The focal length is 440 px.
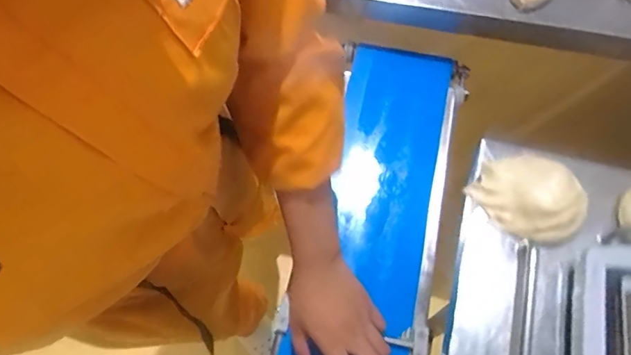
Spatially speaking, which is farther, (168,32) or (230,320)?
(230,320)

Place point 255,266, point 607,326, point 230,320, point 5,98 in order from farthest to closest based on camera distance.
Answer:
point 255,266 > point 230,320 > point 607,326 > point 5,98

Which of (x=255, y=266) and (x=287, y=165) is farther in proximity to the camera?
(x=255, y=266)

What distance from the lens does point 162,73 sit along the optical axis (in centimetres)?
20.8

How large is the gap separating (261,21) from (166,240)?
0.18 m

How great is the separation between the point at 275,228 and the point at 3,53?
1265mm

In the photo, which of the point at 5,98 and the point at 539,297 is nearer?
the point at 5,98

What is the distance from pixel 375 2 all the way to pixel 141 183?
0.55 meters

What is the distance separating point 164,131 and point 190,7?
2.53 inches

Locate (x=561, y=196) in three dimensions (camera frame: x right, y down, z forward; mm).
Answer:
(212, 15, 390)

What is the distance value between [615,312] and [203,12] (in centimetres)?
34.8

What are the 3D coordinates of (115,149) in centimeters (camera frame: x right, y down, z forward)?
(-9.4, -1.4, 20.1)

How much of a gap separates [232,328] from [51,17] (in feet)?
2.46

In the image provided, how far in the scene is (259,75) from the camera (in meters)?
0.36

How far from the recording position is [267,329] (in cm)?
125.2

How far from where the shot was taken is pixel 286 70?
0.36 meters

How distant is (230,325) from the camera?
0.83 metres

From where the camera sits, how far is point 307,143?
408 mm

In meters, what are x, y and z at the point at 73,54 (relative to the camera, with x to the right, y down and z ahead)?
(-0.101, -0.051, 0.176)

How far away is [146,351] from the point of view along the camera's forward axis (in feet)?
4.29

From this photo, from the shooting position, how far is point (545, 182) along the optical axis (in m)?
0.39

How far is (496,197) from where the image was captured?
0.40 metres

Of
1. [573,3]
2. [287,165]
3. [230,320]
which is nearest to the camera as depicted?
[287,165]
